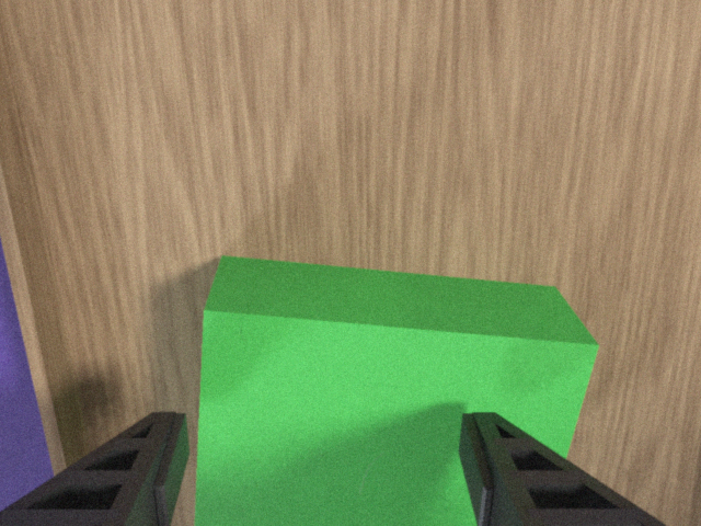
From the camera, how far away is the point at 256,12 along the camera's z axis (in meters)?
0.141

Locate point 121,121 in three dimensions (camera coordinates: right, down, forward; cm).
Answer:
(-4.9, -3.0, 14.8)

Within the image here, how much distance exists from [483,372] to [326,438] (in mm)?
36

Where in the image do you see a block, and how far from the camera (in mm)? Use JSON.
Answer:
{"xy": [370, 389], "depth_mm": 144}

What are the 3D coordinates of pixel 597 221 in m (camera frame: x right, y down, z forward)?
(0.056, -0.009, 0.162)

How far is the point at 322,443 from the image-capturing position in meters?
0.149

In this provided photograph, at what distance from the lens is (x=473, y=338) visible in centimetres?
14.0

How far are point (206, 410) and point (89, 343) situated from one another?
43mm

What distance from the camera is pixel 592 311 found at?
0.171m

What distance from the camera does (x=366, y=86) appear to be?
0.148 metres

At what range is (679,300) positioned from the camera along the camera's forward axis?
17.1 centimetres

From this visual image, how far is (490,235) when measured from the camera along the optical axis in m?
0.162

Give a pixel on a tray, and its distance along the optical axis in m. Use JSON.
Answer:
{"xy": [416, 176], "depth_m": 0.156}

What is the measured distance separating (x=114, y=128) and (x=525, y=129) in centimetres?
8.8

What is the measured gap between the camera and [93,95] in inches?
5.76
